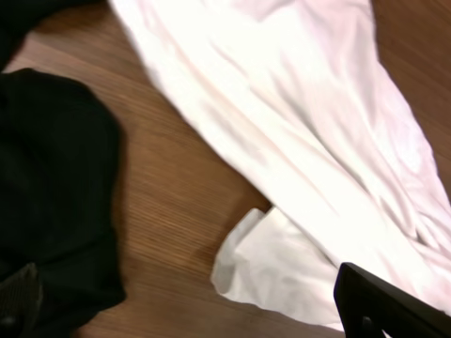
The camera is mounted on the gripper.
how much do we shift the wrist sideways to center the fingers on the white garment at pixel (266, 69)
Right by 2.6 in
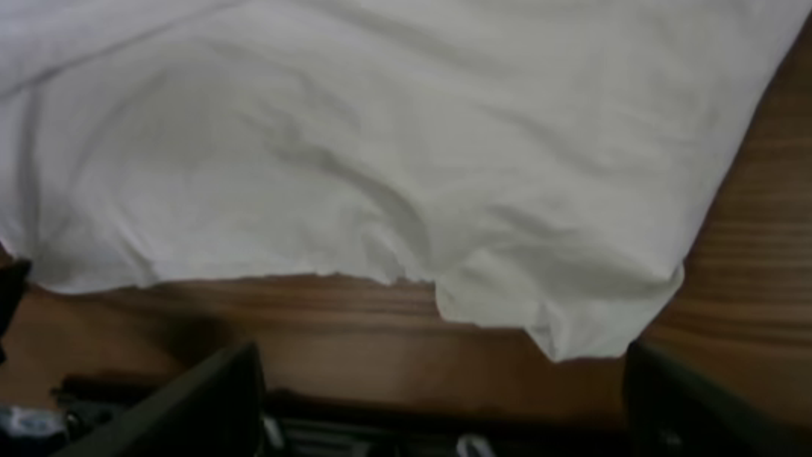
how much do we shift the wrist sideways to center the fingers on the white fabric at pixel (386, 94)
Left by 1.7 in
